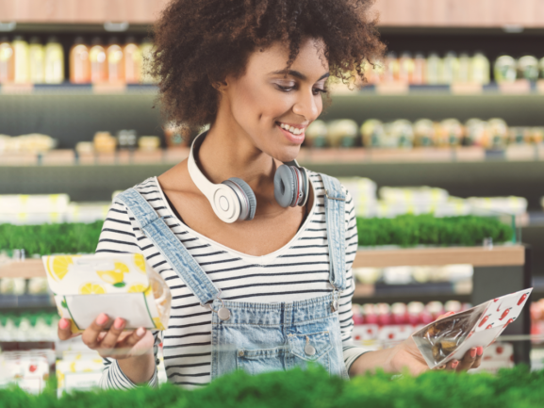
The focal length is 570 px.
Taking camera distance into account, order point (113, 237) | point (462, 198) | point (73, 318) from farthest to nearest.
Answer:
1. point (462, 198)
2. point (113, 237)
3. point (73, 318)

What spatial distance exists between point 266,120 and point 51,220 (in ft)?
3.86

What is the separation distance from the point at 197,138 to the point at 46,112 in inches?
100

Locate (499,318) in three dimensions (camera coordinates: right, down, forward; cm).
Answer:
(34, 17, 84)

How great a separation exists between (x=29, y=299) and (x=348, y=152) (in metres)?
2.17

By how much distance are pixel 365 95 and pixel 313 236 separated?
8.70 feet

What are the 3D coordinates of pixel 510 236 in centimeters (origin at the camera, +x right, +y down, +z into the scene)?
(89, 12, 211)

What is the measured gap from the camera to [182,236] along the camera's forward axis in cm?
107

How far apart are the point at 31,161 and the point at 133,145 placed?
532 millimetres

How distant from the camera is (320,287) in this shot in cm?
111

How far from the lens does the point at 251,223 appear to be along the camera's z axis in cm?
114

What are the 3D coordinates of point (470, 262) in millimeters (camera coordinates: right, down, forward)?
(719, 211, 2054)

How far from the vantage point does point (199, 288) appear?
1008mm

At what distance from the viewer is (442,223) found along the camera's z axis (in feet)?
6.88

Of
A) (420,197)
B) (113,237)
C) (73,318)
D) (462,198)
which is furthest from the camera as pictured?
(462,198)

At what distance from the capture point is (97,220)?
77.3 inches

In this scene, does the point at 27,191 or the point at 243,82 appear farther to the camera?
the point at 27,191

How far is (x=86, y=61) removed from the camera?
305cm

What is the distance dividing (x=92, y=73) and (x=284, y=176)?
88.7 inches

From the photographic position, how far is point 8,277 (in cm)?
156

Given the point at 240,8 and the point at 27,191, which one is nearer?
the point at 240,8

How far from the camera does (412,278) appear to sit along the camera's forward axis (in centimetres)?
310

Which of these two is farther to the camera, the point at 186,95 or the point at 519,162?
the point at 519,162
